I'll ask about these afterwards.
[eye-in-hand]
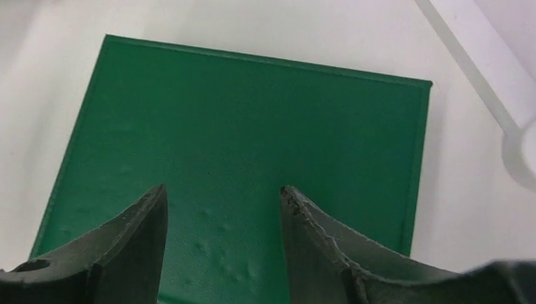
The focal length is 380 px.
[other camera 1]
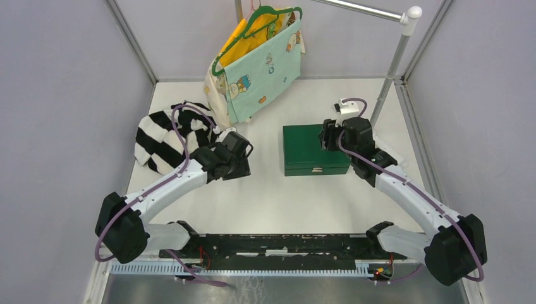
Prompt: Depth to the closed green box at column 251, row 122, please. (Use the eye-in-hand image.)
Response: Roughly 24.7 cm

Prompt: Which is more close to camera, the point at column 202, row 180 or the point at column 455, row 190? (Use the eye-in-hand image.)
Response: The point at column 202, row 180

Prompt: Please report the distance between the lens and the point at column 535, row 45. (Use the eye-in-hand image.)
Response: Roughly 34.2 cm

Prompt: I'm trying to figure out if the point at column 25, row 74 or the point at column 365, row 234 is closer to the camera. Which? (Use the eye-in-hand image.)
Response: The point at column 365, row 234

